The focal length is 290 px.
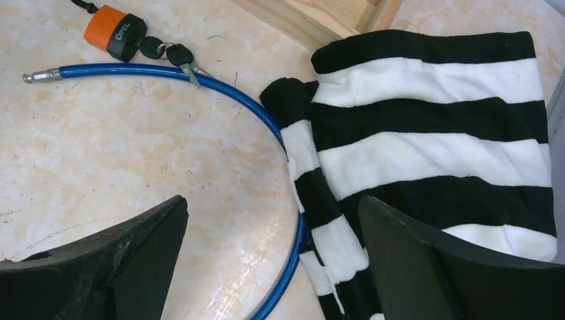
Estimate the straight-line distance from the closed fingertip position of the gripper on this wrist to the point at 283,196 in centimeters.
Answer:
17.3

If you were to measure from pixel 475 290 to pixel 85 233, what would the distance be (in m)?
0.32

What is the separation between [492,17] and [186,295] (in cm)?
53.2

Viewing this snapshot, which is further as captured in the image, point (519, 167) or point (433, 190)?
point (519, 167)

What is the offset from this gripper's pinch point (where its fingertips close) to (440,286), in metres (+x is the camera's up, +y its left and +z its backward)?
(-0.013, -0.046, 0.073)

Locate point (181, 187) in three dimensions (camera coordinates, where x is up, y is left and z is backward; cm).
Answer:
(-2.6, 10.6, -30.0)

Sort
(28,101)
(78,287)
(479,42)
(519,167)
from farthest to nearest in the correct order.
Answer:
(479,42)
(519,167)
(28,101)
(78,287)

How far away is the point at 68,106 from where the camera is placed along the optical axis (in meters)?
0.28

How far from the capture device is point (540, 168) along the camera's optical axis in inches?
13.39

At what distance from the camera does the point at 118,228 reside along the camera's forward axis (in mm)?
98

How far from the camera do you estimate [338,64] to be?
0.976 feet

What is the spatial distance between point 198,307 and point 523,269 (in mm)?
305

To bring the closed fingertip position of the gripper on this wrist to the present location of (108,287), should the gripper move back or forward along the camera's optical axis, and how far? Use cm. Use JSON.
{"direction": "back", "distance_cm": 7.0}

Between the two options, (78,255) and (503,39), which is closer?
(78,255)

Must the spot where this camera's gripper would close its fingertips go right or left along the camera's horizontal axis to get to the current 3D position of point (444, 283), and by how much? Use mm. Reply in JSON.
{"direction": "right", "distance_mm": 46}

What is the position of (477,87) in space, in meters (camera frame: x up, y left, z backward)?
(0.092, -0.242, -0.354)

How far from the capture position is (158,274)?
0.11 metres

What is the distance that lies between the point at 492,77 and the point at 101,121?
46.6 cm

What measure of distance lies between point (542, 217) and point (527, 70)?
0.20 m

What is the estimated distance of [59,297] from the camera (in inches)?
2.41

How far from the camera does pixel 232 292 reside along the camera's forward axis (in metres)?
0.30

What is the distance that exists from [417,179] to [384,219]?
0.647ft

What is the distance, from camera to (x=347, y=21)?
348mm

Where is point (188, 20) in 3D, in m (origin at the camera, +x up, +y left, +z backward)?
(0.156, 0.103, -0.315)

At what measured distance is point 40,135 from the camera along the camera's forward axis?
0.911 feet

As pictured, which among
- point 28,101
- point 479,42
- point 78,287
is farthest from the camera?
point 479,42

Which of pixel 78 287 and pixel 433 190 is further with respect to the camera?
pixel 433 190
